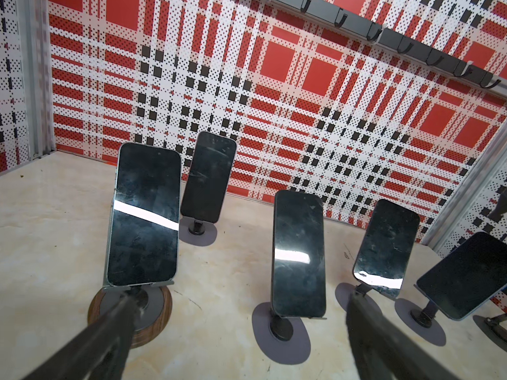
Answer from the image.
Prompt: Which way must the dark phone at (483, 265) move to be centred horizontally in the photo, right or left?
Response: left

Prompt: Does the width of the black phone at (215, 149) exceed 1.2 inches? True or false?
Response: true

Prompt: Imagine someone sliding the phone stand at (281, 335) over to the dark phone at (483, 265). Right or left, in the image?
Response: right

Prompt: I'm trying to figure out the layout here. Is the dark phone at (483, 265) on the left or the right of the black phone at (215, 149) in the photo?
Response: right

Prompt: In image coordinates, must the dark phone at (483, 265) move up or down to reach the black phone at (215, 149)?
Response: up

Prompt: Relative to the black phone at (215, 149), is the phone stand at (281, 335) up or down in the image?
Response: down

